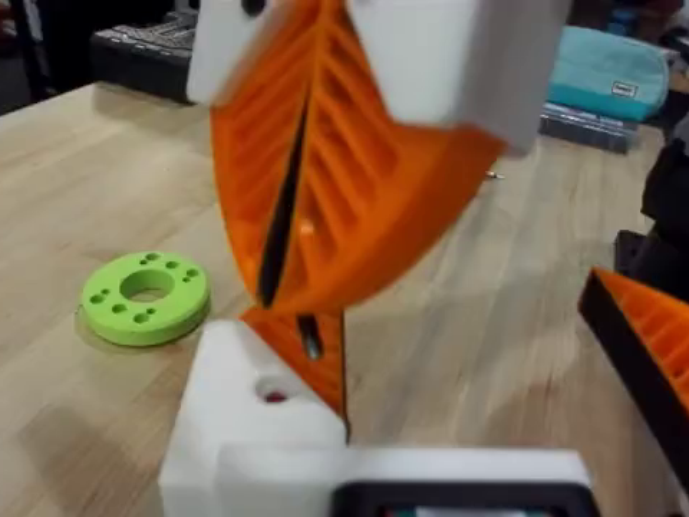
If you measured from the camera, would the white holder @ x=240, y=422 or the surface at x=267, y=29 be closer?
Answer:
The white holder @ x=240, y=422.
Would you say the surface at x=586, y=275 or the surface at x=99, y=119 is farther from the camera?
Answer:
The surface at x=99, y=119.
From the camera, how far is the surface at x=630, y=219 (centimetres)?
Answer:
59.9 centimeters.
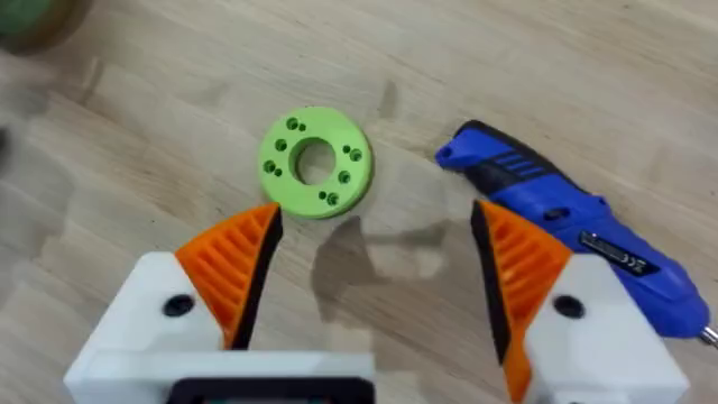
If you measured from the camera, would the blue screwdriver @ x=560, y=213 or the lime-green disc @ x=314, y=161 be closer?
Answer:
The blue screwdriver.
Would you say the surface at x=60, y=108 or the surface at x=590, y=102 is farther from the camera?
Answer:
The surface at x=60, y=108.
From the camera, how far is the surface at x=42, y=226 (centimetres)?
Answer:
36.6 centimeters.
